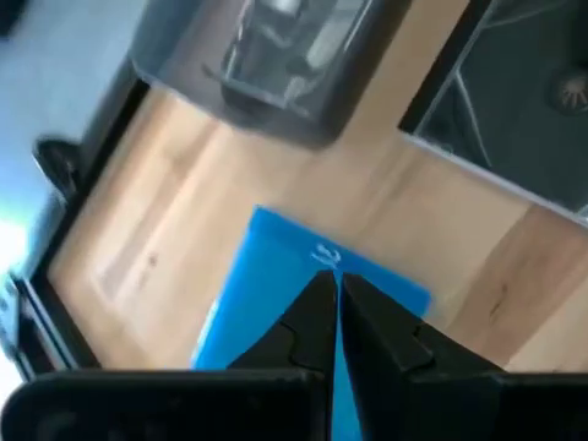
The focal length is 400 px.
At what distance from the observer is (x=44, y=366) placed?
1.287ft

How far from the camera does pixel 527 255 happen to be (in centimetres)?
21.6

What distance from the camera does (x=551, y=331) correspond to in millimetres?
205

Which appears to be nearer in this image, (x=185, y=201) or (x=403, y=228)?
(x=403, y=228)

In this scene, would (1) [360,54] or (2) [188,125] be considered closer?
(1) [360,54]

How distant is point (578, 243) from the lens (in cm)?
20.4

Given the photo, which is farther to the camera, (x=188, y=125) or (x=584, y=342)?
(x=188, y=125)

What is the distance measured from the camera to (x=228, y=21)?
0.336 meters

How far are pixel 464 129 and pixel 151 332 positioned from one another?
296 mm

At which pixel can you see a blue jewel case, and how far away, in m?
[281,276], 0.275 m

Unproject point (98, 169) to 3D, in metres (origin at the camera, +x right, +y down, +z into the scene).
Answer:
(-0.199, -0.052, 0.410)

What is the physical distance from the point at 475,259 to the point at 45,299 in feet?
1.336

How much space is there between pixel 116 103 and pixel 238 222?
7.54 inches

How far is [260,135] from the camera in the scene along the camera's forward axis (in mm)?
316

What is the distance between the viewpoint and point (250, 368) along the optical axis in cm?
5.9

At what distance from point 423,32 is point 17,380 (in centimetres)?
49.3

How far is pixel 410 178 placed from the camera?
0.253 m

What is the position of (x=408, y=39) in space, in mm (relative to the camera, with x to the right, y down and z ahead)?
(78, -122, 266)
